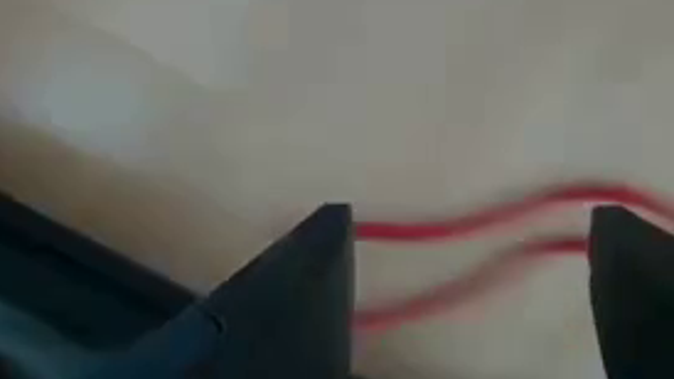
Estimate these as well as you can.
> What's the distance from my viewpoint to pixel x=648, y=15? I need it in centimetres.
approx. 13.6 cm
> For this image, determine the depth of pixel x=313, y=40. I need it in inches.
approx. 5.9 in
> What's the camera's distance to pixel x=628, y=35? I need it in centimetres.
approx. 13.9 cm
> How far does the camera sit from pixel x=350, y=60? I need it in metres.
approx. 0.152 m
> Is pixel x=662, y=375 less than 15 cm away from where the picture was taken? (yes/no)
yes
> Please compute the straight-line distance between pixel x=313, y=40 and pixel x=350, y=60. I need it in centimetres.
approx. 0.8 cm
